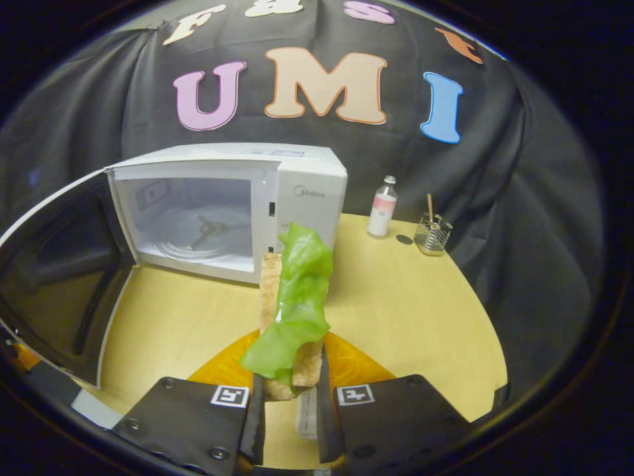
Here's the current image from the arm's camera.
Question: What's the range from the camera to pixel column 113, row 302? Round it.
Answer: About 23 centimeters.

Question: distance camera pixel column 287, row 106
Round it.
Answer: About 52 centimeters.

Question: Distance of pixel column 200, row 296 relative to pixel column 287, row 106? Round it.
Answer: About 62 centimeters.

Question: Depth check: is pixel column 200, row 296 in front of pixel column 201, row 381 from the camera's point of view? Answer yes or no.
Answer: No.

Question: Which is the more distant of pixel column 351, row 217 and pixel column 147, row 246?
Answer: Pixel column 351, row 217.

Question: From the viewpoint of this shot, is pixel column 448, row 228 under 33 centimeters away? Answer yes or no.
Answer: No.

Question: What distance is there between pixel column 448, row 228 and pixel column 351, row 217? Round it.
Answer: About 32 centimeters.

